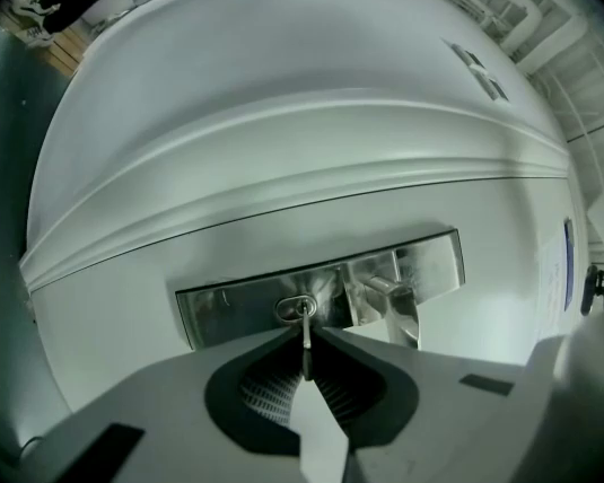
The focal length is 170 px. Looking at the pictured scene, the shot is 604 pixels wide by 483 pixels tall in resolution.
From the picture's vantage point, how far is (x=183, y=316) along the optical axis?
156mm

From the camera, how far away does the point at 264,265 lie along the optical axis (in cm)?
16.1

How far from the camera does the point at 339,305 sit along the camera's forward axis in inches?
5.95

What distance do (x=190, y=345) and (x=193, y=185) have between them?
180mm

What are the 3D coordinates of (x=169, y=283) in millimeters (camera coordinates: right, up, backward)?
(-150, -47, -161)

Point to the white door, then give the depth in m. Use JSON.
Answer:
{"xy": [277, 151], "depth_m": 0.154}

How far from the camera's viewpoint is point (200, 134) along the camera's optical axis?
14.6 centimetres

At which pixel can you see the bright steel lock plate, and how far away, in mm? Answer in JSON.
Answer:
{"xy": [244, 301], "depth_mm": 153}

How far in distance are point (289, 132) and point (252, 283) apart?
0.151 meters

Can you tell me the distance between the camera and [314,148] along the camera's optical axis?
155mm

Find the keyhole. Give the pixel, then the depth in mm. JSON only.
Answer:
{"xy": [296, 307], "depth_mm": 151}

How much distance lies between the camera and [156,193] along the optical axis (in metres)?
0.153

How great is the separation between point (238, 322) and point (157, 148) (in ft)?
0.700

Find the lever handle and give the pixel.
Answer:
(387, 295)

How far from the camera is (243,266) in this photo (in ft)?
0.528

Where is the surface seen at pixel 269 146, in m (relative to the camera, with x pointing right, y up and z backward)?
(-0.032, 0.093, -0.152)

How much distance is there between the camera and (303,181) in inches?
6.36

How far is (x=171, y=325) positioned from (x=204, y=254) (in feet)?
0.336
